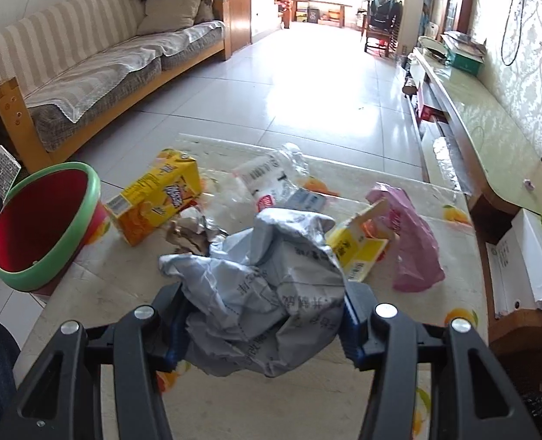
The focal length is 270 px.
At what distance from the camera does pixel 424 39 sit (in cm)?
122.9

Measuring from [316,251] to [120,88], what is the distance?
137.1 centimetres

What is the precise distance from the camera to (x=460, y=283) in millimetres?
273

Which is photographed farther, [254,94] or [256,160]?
[254,94]

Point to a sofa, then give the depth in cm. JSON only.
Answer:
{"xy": [94, 65], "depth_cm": 102.6}

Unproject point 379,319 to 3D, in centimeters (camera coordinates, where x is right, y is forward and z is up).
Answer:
(3.4, 7.4, -3.2)

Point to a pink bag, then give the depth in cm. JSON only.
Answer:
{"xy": [410, 251], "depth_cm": 27.9}

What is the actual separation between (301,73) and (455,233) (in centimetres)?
188.3

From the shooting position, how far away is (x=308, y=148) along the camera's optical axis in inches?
46.58

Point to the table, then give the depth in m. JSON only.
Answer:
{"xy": [267, 419], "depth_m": 0.191}

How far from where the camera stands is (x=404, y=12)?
1.92m

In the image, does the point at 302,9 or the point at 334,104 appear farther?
the point at 302,9

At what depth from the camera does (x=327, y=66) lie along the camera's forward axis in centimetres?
197.9

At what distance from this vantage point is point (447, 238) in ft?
1.04

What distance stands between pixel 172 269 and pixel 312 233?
0.05 metres

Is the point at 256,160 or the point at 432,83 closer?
the point at 256,160

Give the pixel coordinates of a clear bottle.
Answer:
(267,177)

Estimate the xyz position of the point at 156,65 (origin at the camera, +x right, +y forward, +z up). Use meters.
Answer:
(-0.643, 1.201, 0.844)

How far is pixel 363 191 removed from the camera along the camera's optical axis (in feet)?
1.24

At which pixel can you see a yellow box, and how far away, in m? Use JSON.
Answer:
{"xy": [157, 194], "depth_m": 0.298}

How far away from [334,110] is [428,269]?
1.39 m

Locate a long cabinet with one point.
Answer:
(497, 130)

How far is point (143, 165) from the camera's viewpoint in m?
1.07
